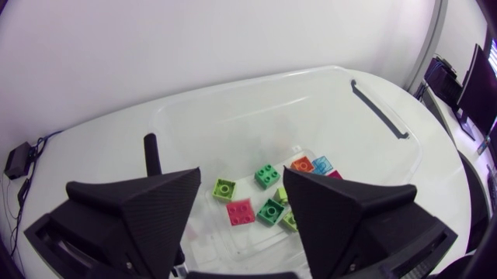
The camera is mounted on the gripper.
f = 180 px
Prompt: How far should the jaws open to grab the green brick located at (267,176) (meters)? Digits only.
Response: 0.036

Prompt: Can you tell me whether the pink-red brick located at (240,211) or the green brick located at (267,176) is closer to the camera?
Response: pink-red brick

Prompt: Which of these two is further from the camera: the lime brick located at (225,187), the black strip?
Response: lime brick

